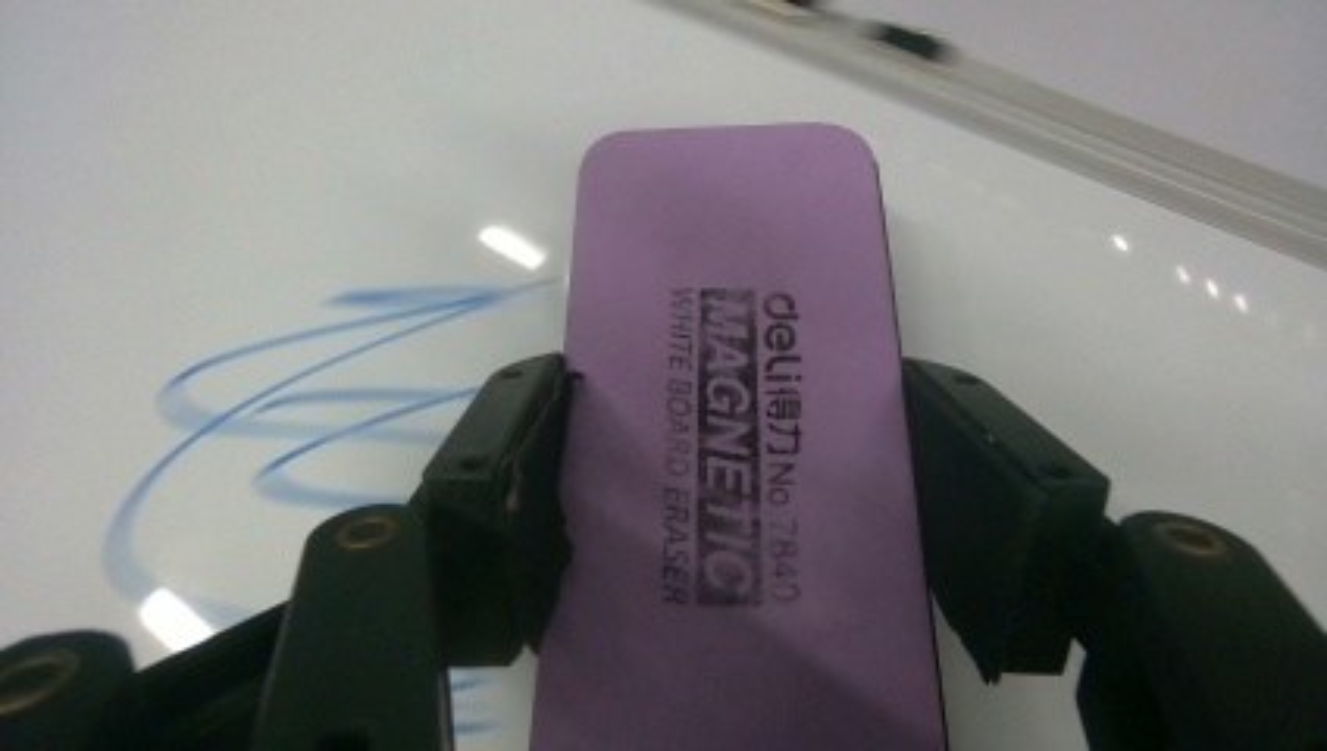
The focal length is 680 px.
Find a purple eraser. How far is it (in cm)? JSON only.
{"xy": [740, 639], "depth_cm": 7.7}
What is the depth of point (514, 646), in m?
0.07
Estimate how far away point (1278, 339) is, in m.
0.13
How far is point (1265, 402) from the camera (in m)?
0.12
